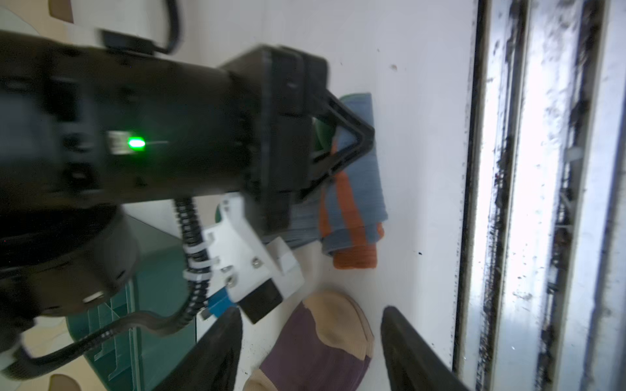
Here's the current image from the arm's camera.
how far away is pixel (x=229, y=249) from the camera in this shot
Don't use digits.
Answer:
Thirteen centimetres
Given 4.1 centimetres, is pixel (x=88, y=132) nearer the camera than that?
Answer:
No
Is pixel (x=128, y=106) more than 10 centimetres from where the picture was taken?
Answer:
No
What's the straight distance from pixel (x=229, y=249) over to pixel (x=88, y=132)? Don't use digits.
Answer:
Eight centimetres
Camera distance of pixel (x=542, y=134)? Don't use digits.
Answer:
Thirteen centimetres
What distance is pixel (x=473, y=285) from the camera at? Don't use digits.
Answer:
Fifteen centimetres
